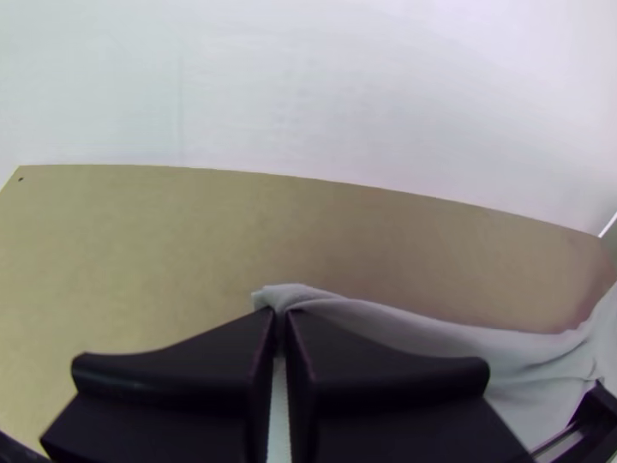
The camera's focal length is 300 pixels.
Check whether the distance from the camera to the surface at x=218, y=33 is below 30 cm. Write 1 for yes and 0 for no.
1

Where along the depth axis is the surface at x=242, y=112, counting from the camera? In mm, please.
258 mm

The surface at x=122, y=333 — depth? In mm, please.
156 mm

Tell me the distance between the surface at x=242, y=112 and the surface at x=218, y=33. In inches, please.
3.2 in

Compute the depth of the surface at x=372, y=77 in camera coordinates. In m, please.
0.248 m

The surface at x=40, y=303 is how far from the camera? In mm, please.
144 mm

